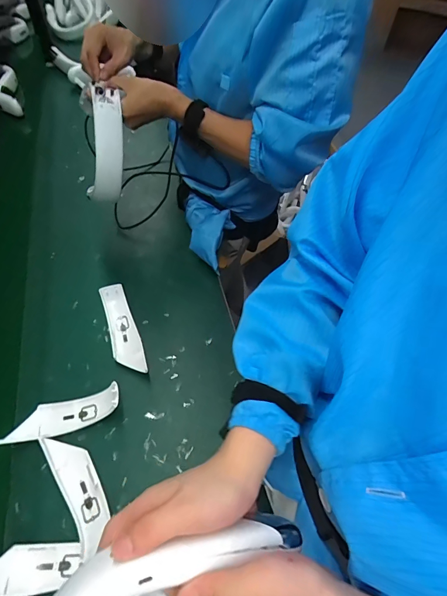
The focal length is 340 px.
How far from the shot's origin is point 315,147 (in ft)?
1.705

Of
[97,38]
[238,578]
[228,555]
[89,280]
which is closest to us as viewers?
[238,578]

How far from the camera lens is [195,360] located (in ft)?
2.056

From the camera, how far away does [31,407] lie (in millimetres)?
556

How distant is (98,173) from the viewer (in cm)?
57.5

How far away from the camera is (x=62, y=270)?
0.737m

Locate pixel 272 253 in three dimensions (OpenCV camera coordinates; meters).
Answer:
(0.236, -0.210, 1.629)

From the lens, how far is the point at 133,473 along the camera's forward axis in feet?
1.693

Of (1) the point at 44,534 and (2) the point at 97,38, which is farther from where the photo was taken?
(2) the point at 97,38

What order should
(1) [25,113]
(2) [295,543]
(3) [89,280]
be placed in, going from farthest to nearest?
(1) [25,113]
(3) [89,280]
(2) [295,543]

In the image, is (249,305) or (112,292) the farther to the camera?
(112,292)

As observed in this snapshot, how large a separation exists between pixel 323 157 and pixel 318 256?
0.292 metres

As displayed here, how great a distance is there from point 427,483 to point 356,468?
5.8 cm

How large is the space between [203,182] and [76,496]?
604mm

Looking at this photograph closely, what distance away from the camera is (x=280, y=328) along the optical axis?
0.311 metres

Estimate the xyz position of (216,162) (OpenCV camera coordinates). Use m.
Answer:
(-0.013, -0.260, 0.656)

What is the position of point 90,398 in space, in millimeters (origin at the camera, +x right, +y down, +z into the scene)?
(-218, 165, 563)

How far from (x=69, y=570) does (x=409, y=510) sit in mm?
457

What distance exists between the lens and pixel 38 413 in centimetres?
54.9

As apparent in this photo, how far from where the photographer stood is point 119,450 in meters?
0.534

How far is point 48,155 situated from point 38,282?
465mm

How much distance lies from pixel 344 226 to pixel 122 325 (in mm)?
485

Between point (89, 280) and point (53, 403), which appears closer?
point (53, 403)
